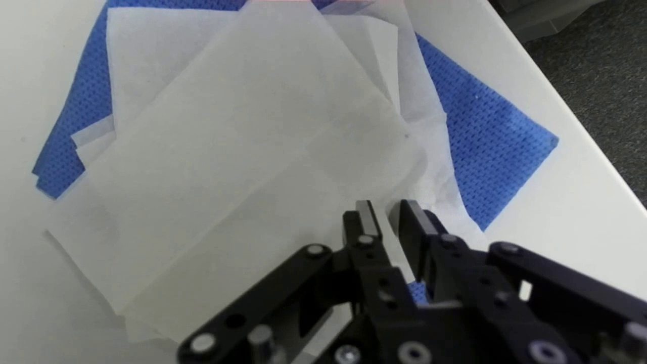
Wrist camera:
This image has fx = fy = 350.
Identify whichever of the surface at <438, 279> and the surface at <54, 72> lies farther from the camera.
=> The surface at <54, 72>.
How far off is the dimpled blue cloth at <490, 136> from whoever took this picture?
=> 19 cm.
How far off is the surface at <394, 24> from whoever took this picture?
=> 18 cm.
